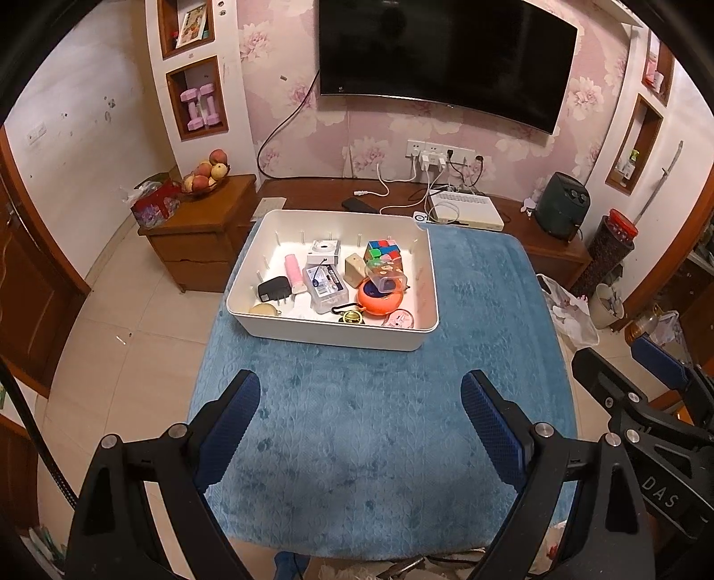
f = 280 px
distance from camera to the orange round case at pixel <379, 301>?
about 17.2 inches

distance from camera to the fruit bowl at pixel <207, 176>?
about 38.2 inches

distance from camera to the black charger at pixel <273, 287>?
about 18.5 inches

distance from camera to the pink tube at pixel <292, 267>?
about 19.6 inches

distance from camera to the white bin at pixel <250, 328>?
about 16.3 inches

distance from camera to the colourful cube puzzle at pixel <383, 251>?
about 18.6 inches

